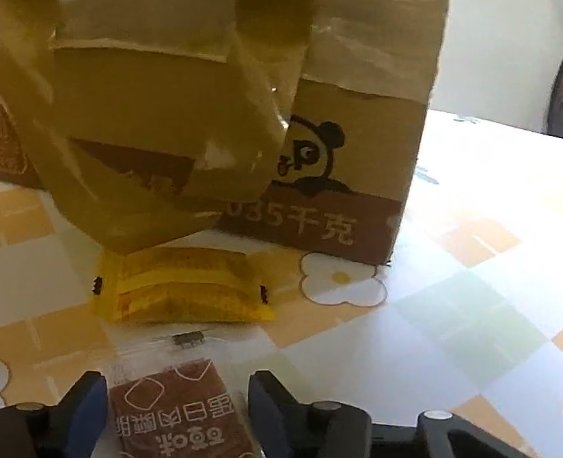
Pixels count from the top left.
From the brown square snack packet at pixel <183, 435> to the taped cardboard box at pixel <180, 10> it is 15.6 centimetres.
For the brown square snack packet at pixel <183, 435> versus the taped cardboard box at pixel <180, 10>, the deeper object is the taped cardboard box.
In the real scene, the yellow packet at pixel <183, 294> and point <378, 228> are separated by 9.0 centimetres, point to point.
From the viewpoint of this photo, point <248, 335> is 19.4 centimetres away.
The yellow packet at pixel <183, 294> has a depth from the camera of 19.1 centimetres.
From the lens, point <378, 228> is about 22.3 centimetres away.
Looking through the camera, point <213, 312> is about 19.3 centimetres away.
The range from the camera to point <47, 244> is 22.6 centimetres.
